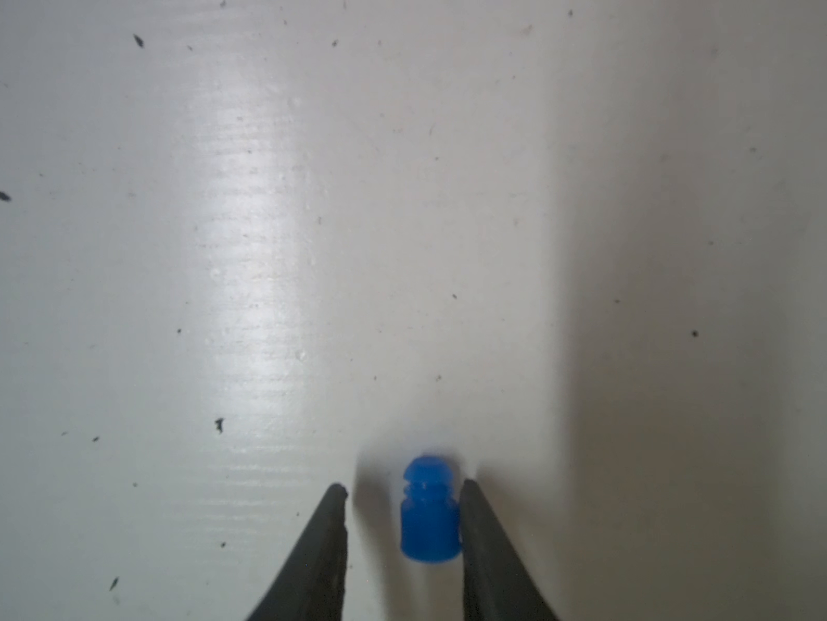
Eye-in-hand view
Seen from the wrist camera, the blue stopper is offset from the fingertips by 0.8 cm to the right.
